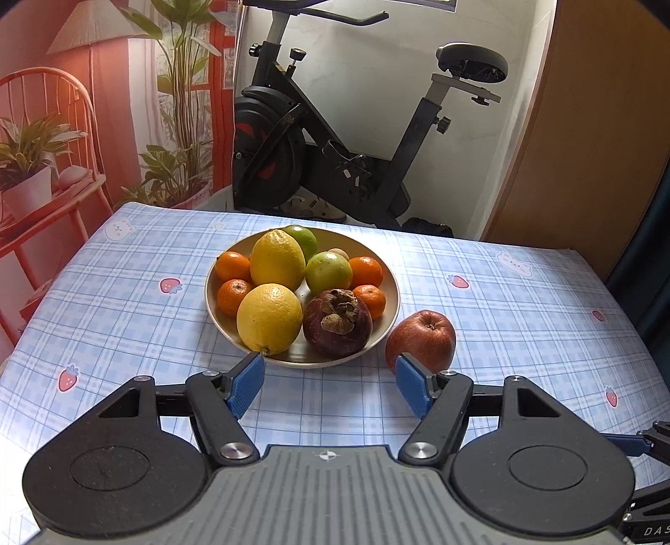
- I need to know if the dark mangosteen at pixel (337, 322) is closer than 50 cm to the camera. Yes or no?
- yes
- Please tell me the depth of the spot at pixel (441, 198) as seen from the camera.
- about 120.4 cm
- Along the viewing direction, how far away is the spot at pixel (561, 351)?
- about 30.0 cm
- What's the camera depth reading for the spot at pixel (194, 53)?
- about 65.9 cm
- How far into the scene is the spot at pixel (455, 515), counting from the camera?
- about 4.0 cm
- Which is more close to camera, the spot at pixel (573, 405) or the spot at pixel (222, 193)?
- the spot at pixel (573, 405)
